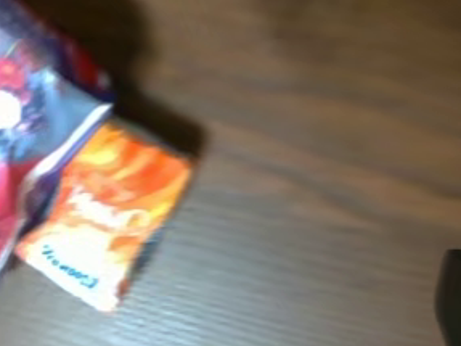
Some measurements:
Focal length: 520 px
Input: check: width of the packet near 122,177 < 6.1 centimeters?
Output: yes
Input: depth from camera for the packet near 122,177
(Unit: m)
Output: approximately 0.212 meters
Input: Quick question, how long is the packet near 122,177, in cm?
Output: approximately 7.1 centimeters
